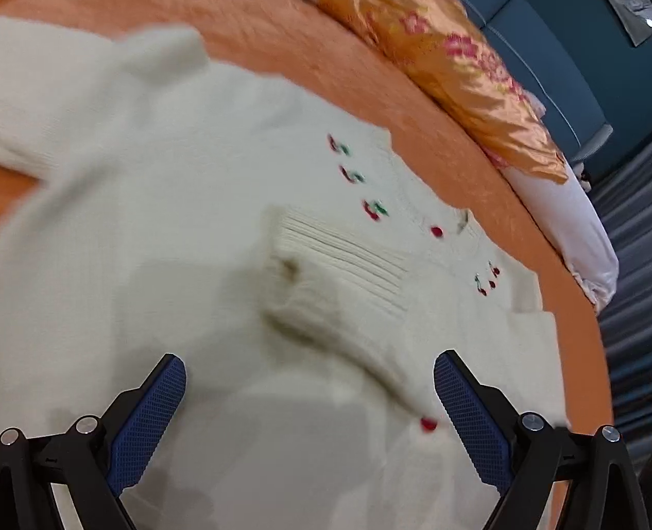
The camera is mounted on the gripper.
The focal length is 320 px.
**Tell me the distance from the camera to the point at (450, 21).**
Maybe 19.6 inches.

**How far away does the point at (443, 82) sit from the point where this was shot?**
The camera is 22.8 inches from the point at (443, 82).

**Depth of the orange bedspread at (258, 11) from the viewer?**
14.1 inches or so.

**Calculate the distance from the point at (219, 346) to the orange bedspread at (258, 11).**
That's roughly 18.7 inches.

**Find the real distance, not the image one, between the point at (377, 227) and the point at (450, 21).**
Roughly 23.8 inches.

